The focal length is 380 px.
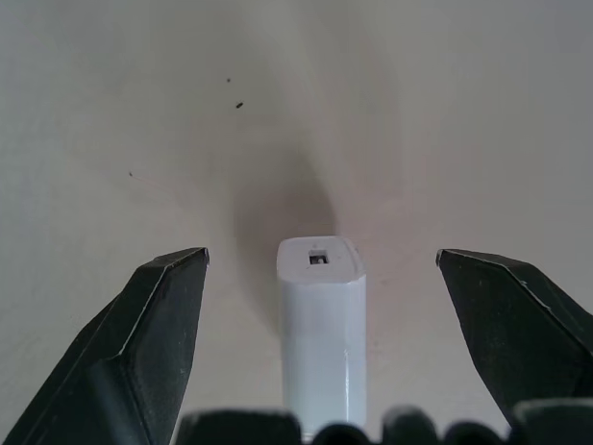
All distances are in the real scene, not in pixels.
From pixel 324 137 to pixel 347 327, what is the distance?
6.1 cm

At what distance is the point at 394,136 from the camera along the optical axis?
126 mm

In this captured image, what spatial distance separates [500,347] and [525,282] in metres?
0.015

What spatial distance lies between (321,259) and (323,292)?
1.4 centimetres

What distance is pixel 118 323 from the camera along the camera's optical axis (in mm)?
64

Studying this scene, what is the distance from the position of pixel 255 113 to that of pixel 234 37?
0.079 ft

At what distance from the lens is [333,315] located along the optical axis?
0.101 m

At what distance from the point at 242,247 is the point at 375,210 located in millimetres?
48

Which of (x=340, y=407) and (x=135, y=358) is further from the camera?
(x=340, y=407)

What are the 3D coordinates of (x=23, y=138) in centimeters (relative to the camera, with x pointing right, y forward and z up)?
(-9.0, 12.3, 2.8)

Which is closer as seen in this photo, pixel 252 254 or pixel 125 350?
pixel 125 350

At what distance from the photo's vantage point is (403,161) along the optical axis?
0.128 metres

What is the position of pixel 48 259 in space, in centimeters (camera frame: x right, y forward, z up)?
(-8.8, 13.3, -1.3)

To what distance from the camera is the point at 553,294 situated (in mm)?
70

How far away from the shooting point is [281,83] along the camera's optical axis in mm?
121

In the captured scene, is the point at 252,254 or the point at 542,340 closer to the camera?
the point at 542,340

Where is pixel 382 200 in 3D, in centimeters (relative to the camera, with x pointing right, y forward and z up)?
(3.0, 13.1, 0.8)

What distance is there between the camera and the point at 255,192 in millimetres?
129

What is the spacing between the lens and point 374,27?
119mm

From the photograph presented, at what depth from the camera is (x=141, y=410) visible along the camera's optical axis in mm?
63
